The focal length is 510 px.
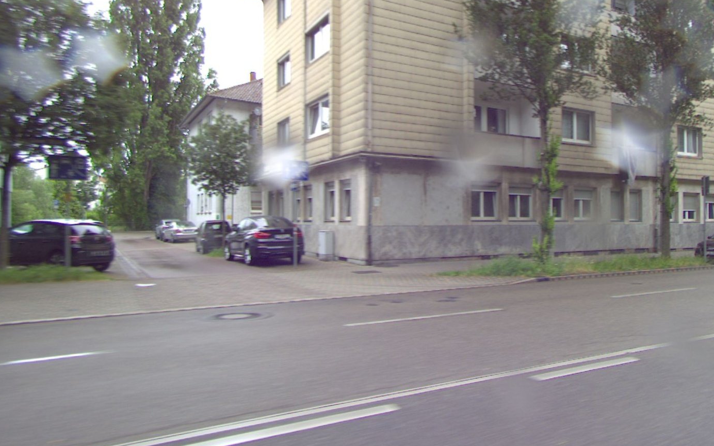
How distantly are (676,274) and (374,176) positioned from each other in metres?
9.07

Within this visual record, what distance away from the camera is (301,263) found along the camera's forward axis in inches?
642

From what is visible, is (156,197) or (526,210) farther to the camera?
(156,197)

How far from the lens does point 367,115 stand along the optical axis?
53.7ft

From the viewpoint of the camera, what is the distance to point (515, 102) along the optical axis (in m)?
20.7

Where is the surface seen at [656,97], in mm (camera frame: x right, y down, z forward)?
(10533, -4225, 17250)

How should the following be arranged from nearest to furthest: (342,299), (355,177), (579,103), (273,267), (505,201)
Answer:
(342,299)
(273,267)
(355,177)
(505,201)
(579,103)

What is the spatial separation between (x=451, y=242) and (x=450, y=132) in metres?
3.79

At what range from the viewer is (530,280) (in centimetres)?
1256

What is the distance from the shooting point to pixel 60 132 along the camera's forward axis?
12.7 meters

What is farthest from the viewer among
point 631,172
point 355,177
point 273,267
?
point 631,172

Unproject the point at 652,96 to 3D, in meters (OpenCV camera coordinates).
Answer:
(10.60, -4.37, 17.62)

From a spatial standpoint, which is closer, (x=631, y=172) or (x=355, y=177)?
(x=355, y=177)

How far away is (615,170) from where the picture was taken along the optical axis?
22277mm

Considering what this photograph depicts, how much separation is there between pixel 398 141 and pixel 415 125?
0.87 metres

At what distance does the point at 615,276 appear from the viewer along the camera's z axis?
1299cm

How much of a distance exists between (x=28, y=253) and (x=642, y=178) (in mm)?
24349

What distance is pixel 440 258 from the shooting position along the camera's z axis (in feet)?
57.7

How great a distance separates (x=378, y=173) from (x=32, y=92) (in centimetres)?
949

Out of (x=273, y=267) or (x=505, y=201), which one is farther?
(x=505, y=201)

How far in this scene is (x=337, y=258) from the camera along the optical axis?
18.0m

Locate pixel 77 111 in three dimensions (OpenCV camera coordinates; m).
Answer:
(-6.66, -2.57, 12.40)

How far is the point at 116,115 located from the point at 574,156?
16844mm
